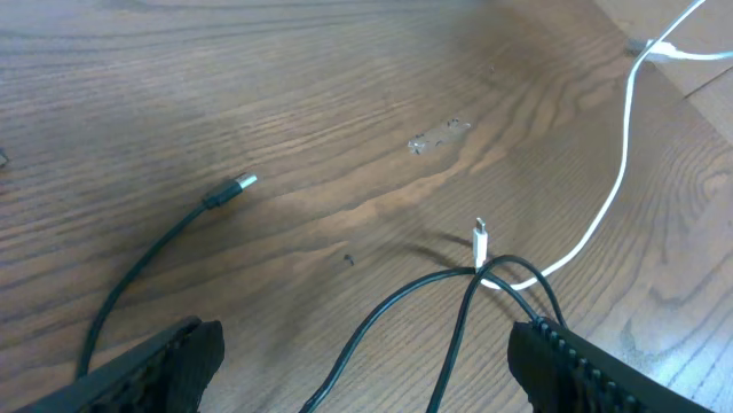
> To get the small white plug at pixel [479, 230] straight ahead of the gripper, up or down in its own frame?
Down.
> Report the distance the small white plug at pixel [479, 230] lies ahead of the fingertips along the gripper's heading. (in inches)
7.7 in.
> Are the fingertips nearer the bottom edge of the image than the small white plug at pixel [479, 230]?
Yes.
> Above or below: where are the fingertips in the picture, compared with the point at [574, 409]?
Above.
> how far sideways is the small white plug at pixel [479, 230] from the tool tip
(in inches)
3.6 in right.
